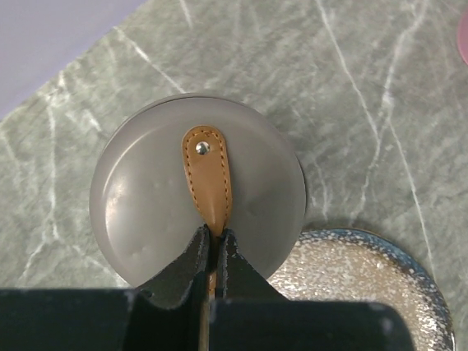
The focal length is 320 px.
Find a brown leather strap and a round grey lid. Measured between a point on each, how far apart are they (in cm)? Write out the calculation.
Brown leather strap: pixel (208, 177), depth ≈ 14.3 cm
Round grey lid: pixel (145, 219), depth ≈ 14.7 cm
Gap in the image plane ≈ 3.4 cm
Depth gap = 14.7 − 14.3 = 0.4 cm
Distance = √(gap in the image plane² + depth gap²) = √(3.4² + 0.4²) = 3.4 cm
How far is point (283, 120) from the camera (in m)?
0.378
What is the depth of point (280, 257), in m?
0.167
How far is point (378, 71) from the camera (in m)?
0.372
